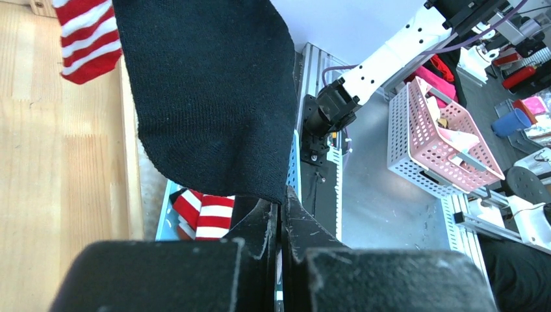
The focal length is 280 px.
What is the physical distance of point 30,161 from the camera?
38.6 centimetres

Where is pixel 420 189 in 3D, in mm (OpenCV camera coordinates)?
(381, 90, 756)

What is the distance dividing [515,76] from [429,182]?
4.805 meters

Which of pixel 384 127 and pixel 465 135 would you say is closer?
pixel 465 135

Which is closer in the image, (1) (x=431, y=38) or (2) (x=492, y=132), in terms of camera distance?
(1) (x=431, y=38)

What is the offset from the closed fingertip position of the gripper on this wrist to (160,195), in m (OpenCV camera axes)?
(-0.192, 0.044, 0.302)

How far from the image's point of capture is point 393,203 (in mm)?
685

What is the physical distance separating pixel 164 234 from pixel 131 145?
0.140 m

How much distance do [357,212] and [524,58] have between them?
529.5 cm

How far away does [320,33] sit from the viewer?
80.7 centimetres

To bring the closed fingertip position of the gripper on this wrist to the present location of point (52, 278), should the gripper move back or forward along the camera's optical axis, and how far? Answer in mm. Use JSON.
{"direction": "forward", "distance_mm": 193}

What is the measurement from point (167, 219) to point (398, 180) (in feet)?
1.881

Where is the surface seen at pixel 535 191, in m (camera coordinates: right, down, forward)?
(1.379, 0.191, 1.497)

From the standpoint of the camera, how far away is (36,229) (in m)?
0.356

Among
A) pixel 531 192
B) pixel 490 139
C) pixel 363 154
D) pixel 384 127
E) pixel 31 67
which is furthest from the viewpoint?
pixel 490 139

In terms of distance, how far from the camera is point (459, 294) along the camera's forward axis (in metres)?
0.030

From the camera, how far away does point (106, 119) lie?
1.506 ft

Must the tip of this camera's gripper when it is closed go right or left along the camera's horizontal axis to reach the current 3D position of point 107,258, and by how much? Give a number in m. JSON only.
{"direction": "left", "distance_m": 0.020}

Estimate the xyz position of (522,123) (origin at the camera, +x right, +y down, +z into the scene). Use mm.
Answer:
(2669, -362, 3059)

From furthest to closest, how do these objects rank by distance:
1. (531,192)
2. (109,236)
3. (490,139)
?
(490,139) > (531,192) > (109,236)

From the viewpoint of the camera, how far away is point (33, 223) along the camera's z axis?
1.174 ft

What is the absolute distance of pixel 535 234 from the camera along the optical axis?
32.16 inches

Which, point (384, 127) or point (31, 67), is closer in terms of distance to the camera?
point (31, 67)

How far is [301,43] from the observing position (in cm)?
83.6

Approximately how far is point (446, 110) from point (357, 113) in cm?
29.0

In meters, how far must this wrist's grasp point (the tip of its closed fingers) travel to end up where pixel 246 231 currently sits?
0.065
